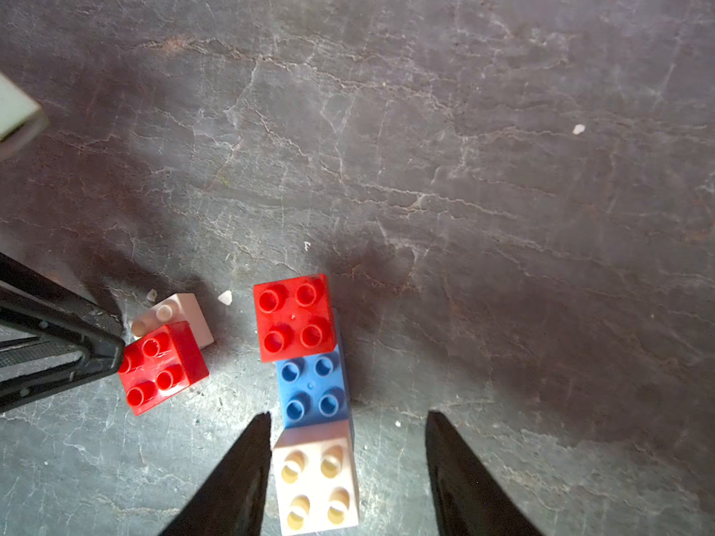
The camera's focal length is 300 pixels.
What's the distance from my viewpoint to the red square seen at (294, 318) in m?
0.13
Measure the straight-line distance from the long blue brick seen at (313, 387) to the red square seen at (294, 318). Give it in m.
0.04
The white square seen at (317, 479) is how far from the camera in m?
0.12
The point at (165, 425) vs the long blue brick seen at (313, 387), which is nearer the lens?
long blue brick seen at (313, 387)
